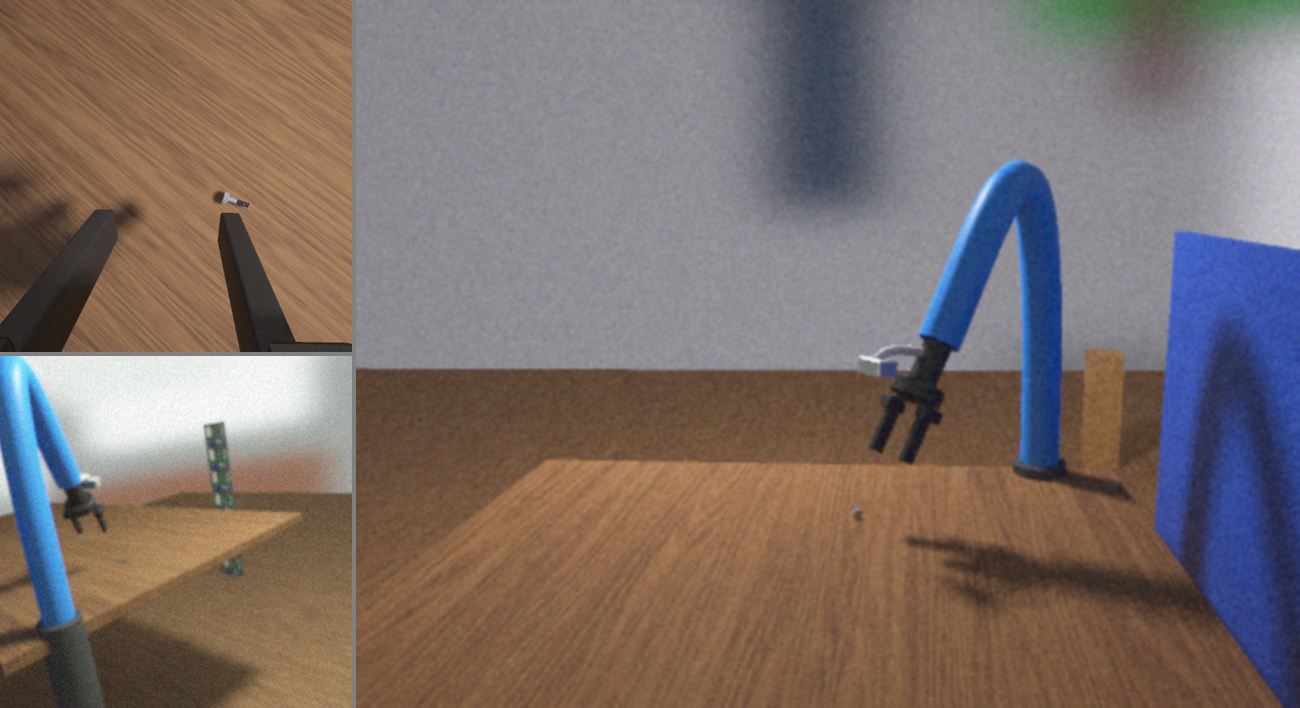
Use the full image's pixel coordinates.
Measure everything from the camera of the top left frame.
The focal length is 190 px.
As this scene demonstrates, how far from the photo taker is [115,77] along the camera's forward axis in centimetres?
25.4

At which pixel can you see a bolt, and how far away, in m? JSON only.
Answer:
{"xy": [232, 200], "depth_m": 0.205}

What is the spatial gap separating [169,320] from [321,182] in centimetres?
22.9

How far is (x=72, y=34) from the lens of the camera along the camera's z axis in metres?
0.271

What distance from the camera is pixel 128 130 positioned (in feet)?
0.788

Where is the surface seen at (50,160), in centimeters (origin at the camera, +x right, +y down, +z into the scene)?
(-15.3, -1.9, 24.3)

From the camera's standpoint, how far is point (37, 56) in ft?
0.885

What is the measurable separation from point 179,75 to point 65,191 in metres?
0.203

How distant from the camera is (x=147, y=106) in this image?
24.3 centimetres

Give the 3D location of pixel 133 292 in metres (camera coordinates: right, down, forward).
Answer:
(-0.045, 0.127, 0.209)

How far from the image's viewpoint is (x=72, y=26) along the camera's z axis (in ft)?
0.896

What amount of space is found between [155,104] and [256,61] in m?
0.143

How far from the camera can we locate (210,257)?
0.679 ft

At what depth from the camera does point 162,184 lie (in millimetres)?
225

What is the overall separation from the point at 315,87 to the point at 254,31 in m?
0.110
